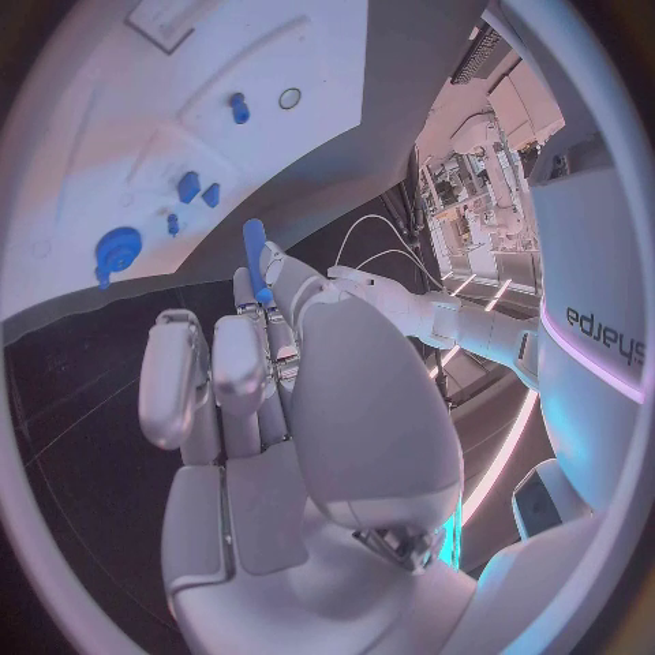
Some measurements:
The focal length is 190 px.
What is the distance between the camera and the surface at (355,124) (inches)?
roughly 7.8 inches
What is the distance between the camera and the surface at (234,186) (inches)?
roughly 8.0 inches
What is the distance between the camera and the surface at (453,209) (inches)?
roughly 95.8 inches
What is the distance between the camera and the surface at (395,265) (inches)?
roughly 25.8 inches
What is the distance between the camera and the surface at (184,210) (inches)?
roughly 7.1 inches
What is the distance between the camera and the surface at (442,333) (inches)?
roughly 14.7 inches
